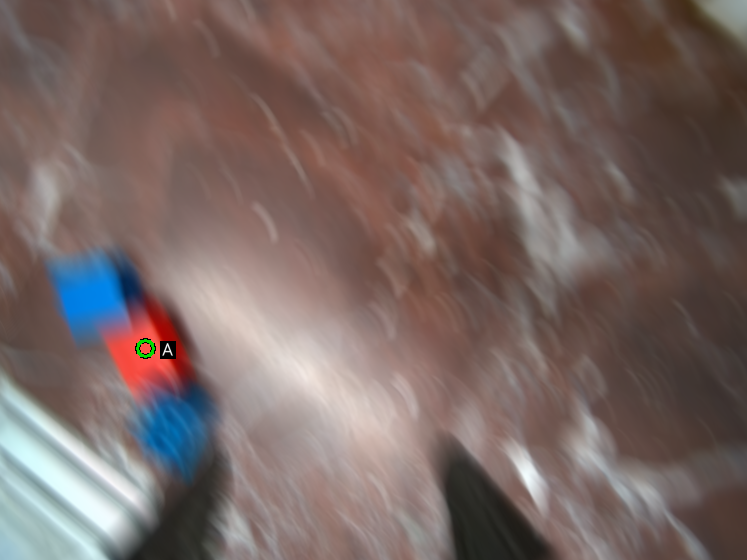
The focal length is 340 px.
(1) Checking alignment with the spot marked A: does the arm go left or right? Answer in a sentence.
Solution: To center on the spot marked A, the arm must translate left.
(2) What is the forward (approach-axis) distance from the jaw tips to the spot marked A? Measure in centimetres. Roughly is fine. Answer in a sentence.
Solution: The forward distance from the fingertips along the gripper's axis to the spot marked A is 9cm.
